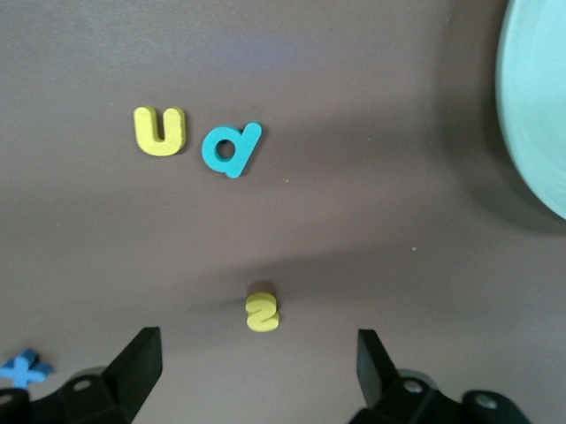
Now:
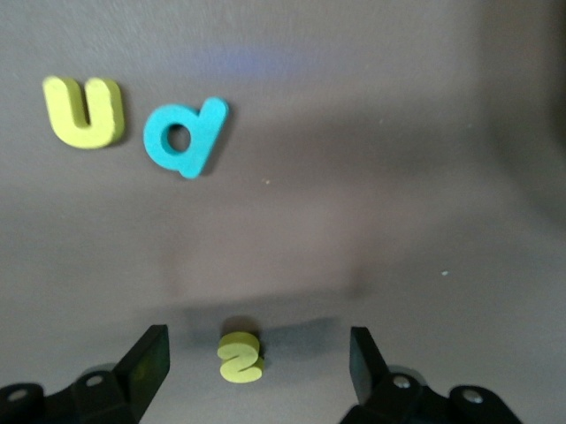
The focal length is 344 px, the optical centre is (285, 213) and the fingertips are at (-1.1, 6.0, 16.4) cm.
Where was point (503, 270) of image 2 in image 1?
[455, 246]
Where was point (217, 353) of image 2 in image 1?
[245, 308]
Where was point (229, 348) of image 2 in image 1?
[255, 304]
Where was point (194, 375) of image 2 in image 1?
[225, 326]
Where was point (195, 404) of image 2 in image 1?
[224, 349]
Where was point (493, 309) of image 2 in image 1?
[449, 276]
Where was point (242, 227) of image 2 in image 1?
[267, 213]
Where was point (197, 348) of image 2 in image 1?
[229, 304]
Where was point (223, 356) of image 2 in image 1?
[249, 310]
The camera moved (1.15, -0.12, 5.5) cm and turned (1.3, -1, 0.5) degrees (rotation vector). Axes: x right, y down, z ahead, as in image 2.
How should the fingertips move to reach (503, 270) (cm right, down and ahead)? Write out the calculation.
In image 1: (455, 246)
Lens distortion: small
Corrected for the turn = (455, 246) rotated by (-1.3, 1, -0.5) degrees = (463, 253)
Disparity in x = 463 - 503 = -40 px
Pixels from centre = 463 - 285 = 178 px
Depth = (focal length × move right - pixels from centre × move ahead) / disparity = (344 × 1.15 - 178 × 5.5) / (-40) = (395.6 - 979) / (-40) = -583.4 / (-40) = 14.6 cm
Right of the camera ≈ 9.4 cm
Down from the camera ≈ 2.5 cm
Offset = (right, down, depth) - fingertips = (9.4, 2.5, 14.6) - (-1.1, 6.0, 16.4) = (10.5, -3.5, -1.8) cm
Is that point where the fingertips would close? no
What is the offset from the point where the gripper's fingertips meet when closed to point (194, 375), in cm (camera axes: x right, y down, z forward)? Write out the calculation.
In image 1: (225, 326)
Lens distortion: small
Corrected for the turn = (225, 326) rotated by (-1.3, 1, -0.5) degrees = (232, 335)
Disparity in y = 335 - 375 = -40 px
Pixels from centre = 335 - 213 = 122 px
Depth = (focal length × move down - pixels from centre × move ahead) / disparity = (344 × (-0.12) - 122 × 5.5) / (-40) = (-41.28 - 671) / (-40) = -712.28 / (-40) = 17.8 cm
Right of the camera = (x - centre x) × depth / focal length = (194 - 285) × 17.8 / 344 = -4.7 cm
Down from the camera = (y - centre y) × depth / focal length = (375 - 213) × 17.8 / 344 = 8.4 cm
Offset = (right, down, depth) - fingertips = (-4.7, 8.4, 17.8) - (-1.1, 6.0, 16.4) = (-3.6, 2.4, 1.4) cm
Is that point where the fingertips would close? no
